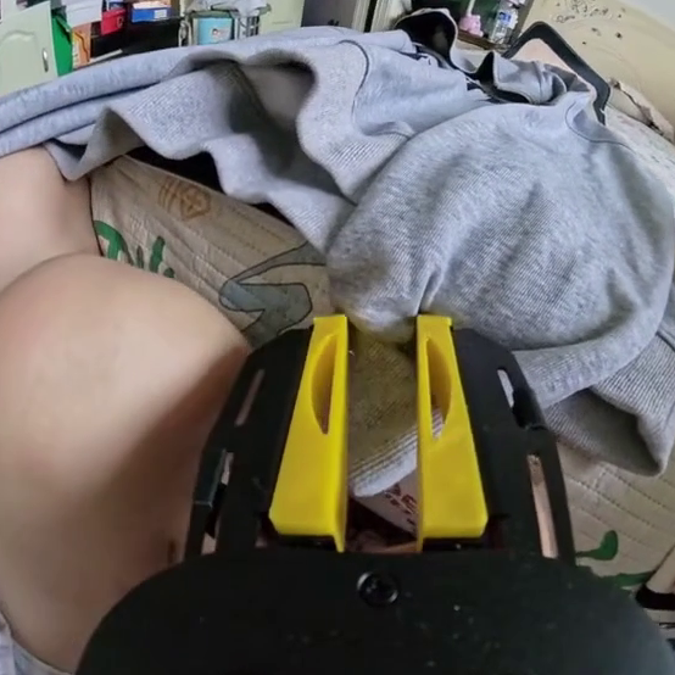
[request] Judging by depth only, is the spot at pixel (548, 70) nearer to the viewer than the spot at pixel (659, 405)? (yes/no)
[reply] no
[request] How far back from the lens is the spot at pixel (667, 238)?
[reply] About 18.5 cm.
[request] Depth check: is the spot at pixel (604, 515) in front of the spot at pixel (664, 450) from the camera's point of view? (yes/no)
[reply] no
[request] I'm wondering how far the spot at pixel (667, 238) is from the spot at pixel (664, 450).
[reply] Around 18.3 cm, point to point.
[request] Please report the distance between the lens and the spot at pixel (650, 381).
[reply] It's about 13.6 cm away.
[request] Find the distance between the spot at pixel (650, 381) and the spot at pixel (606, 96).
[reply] Somewhere around 204.9 cm.
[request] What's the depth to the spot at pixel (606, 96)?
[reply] 114.8 cm or so.
